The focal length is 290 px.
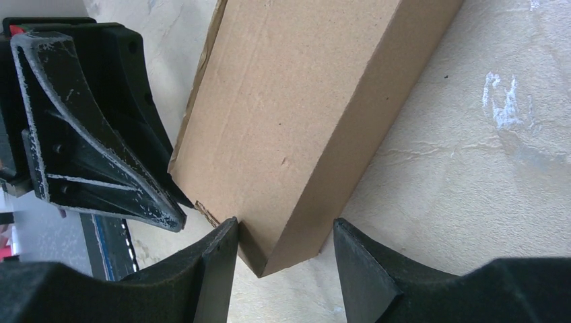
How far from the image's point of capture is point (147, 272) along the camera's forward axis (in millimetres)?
77

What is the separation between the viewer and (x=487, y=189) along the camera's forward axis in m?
0.127

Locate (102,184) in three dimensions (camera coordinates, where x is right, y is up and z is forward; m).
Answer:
(-0.112, -0.011, 0.172)

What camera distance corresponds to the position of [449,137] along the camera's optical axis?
0.136 m

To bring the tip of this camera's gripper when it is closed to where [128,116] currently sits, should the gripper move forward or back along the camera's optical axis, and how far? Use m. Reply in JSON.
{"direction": "forward", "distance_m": 0.041}

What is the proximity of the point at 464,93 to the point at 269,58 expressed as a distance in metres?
0.090

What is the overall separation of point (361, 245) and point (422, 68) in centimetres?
9.3

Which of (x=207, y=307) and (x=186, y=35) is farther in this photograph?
(x=186, y=35)

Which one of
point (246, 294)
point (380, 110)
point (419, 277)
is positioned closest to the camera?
point (419, 277)

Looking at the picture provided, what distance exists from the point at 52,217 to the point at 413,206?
59.1 centimetres

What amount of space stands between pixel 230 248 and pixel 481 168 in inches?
4.53

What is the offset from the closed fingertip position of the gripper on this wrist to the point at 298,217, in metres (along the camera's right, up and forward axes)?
(0.005, 0.003, -0.015)

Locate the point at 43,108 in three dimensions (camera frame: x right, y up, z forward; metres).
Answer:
(-0.126, 0.029, 0.147)

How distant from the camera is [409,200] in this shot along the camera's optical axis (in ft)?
0.483

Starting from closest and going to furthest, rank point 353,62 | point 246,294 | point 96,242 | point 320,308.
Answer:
point 353,62
point 320,308
point 246,294
point 96,242

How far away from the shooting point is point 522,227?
0.120 m

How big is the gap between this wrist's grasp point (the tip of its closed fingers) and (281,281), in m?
0.074

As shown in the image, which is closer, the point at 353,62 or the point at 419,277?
the point at 419,277

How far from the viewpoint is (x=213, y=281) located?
94 millimetres

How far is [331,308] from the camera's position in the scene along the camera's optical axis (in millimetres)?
176

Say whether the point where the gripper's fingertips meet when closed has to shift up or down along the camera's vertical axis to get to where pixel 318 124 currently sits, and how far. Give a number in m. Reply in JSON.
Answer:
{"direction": "up", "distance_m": 0.043}

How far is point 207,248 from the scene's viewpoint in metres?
0.099

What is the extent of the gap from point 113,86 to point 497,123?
21.1 centimetres

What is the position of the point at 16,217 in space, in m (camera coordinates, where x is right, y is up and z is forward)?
(-0.635, -0.121, 0.669)

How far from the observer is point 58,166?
16.8 centimetres

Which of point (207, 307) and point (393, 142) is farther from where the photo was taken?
point (393, 142)

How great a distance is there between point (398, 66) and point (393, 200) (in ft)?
0.221
